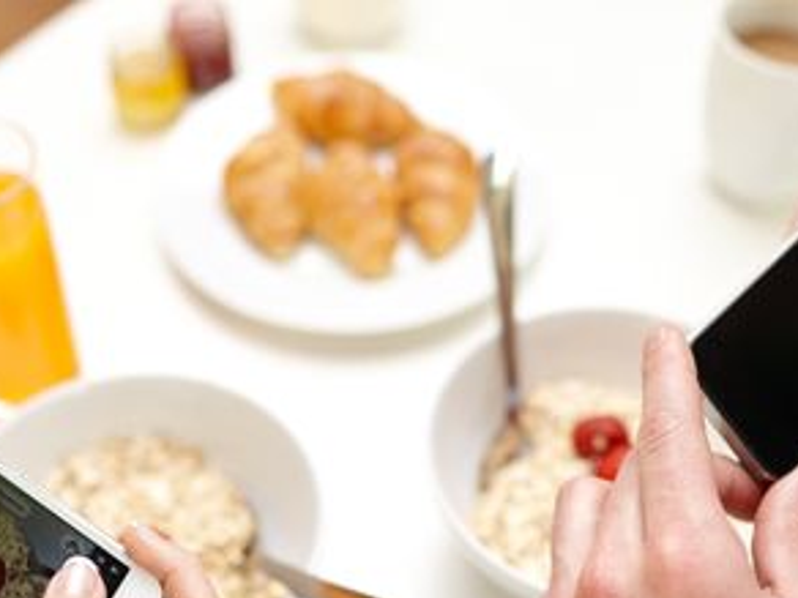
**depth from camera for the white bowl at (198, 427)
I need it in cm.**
The white bowl at (198, 427) sits about 88.2 cm away.

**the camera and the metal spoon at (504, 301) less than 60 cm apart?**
no

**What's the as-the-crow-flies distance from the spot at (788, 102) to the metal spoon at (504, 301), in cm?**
It comes to 21.3 cm.

